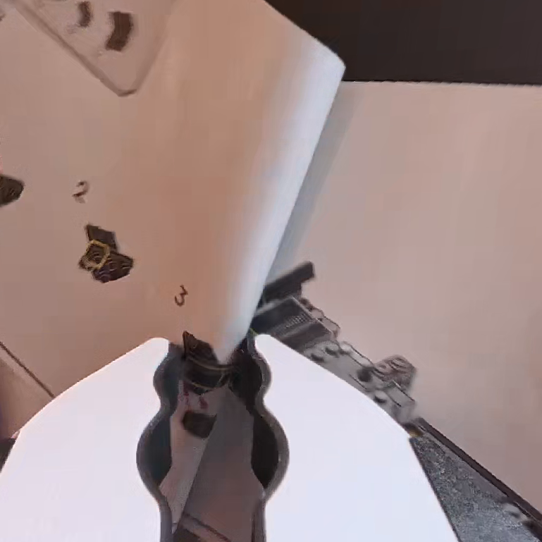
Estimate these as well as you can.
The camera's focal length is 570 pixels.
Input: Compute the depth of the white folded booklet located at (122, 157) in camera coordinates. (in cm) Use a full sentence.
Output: In this image, the depth of the white folded booklet located at (122, 157) is roughly 15.7 centimetres.
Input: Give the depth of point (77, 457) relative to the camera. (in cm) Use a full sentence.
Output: Measured from the camera, point (77, 457) is 8.4 centimetres away.
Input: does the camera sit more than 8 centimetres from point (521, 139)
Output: Yes
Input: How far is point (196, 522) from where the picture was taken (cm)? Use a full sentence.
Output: Point (196, 522) appears at a camera distance of 15.2 centimetres.
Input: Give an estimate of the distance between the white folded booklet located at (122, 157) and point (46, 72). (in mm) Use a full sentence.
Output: The actual distance between the white folded booklet located at (122, 157) and point (46, 72) is close to 42 millimetres.
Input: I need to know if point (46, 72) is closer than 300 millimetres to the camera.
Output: Yes
